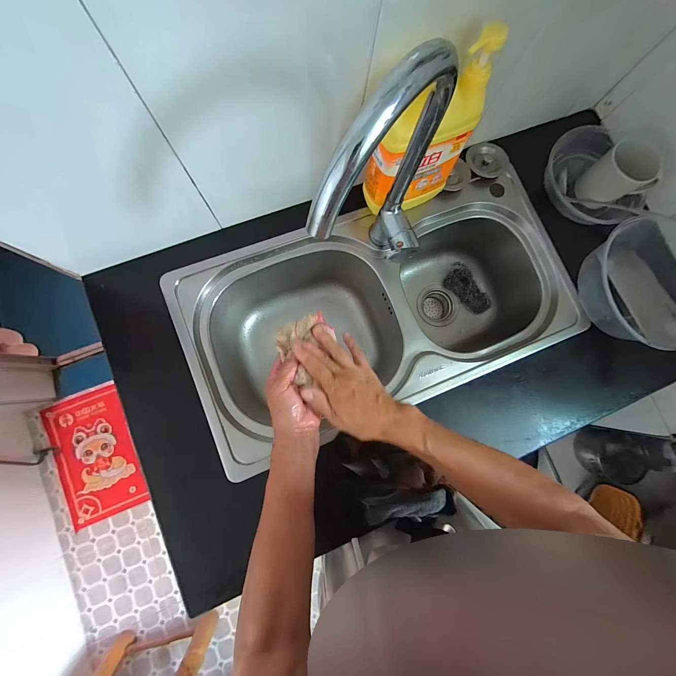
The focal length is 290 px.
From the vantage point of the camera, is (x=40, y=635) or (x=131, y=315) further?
(x=40, y=635)

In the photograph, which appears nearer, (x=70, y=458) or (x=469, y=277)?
(x=469, y=277)

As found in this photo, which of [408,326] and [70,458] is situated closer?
[408,326]

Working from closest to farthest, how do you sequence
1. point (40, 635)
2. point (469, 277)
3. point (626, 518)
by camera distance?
point (469, 277) → point (40, 635) → point (626, 518)

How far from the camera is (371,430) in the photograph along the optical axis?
1.177 feet

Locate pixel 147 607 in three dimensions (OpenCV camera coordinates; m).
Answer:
(-0.692, 0.980, 1.055)

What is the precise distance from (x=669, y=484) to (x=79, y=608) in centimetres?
217.0

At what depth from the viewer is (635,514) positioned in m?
1.084

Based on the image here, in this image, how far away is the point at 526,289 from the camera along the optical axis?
70.7cm

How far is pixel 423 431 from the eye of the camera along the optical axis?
0.352m

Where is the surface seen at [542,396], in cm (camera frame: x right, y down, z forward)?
(37.5, 10.8, 53.3)

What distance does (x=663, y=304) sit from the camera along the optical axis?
20.69 inches

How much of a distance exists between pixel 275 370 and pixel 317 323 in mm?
91

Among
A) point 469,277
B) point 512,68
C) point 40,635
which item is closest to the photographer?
point 512,68

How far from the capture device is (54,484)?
1.104 m

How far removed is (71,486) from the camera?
1.109 meters

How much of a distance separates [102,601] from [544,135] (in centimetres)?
201.1

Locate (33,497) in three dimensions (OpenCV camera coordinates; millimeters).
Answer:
(-1133, 592, 1081)

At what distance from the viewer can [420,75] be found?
0.197 meters

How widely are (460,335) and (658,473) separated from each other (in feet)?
3.530

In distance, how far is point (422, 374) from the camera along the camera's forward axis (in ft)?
1.709

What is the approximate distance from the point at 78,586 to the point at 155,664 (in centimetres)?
38.6

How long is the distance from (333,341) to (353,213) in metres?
0.279
